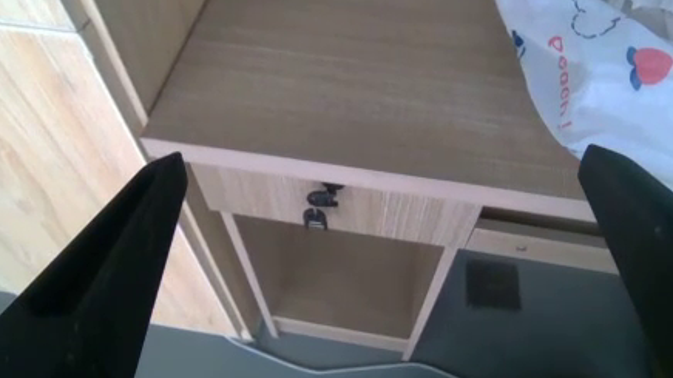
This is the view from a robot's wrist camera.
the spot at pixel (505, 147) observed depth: 45.7 centimeters.
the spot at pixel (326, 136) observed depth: 45.9 centimeters.
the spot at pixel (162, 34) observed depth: 47.7 centimeters.
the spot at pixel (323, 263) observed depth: 103.1 centimeters.
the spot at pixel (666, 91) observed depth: 34.8 centimeters.
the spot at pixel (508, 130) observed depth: 46.8 centimeters.
